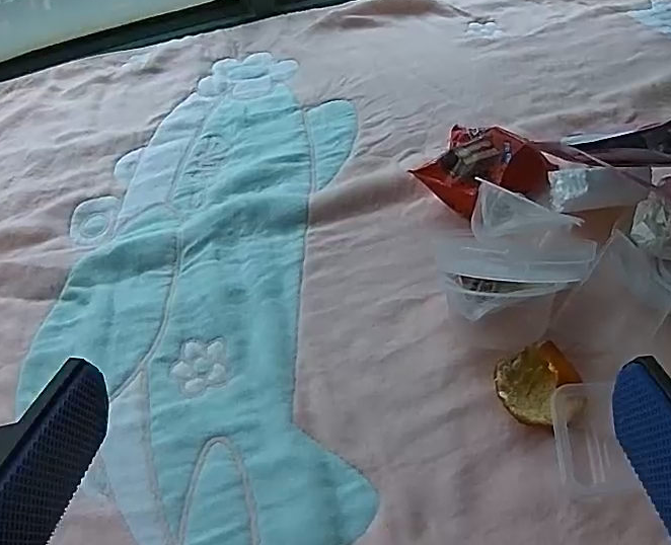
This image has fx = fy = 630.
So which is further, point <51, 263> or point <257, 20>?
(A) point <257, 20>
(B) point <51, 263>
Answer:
A
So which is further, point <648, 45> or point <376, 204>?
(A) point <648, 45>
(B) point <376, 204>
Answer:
A
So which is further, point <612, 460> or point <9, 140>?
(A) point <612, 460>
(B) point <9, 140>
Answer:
B
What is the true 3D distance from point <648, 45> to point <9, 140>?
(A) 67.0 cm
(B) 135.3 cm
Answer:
A
